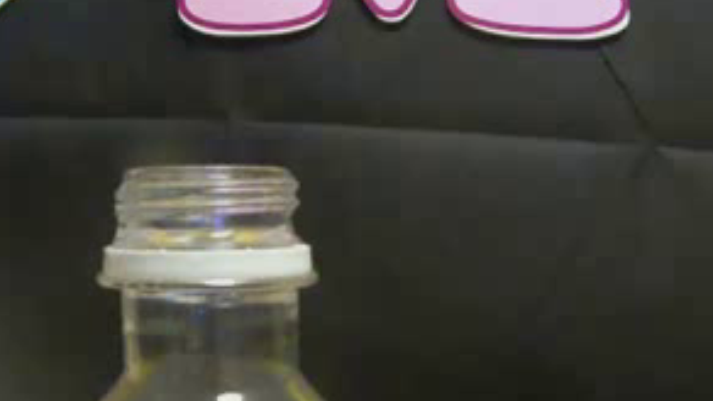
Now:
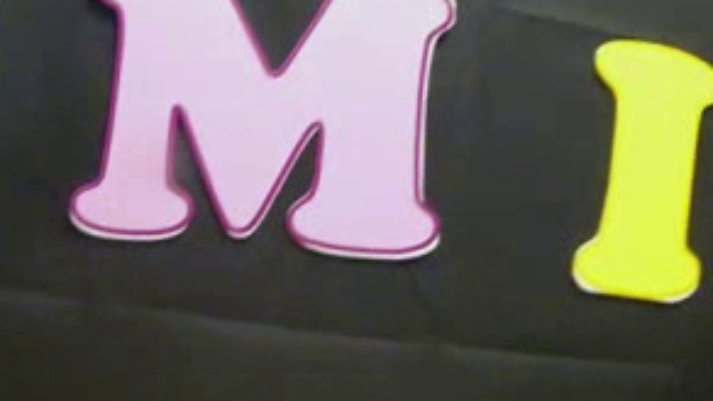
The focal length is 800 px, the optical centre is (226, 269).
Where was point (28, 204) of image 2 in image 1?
[123, 17]
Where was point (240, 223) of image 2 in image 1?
[390, 4]
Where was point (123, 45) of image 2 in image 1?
out of view
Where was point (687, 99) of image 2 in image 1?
out of view
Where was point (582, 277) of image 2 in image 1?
out of view
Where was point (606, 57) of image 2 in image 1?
out of view
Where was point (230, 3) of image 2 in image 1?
out of view
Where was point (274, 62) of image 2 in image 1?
out of view
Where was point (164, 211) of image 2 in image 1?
out of view
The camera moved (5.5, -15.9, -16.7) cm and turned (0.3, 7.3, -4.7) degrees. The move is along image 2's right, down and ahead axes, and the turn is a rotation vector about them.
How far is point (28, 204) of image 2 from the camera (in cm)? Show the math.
In image 1: (123, 17)
Lens distortion: too large to triangulate
Depth ≈ 73.4 cm
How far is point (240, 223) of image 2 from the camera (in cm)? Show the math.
In image 1: (390, 4)
Lens distortion: too large to triangulate
Depth ≈ 73.3 cm
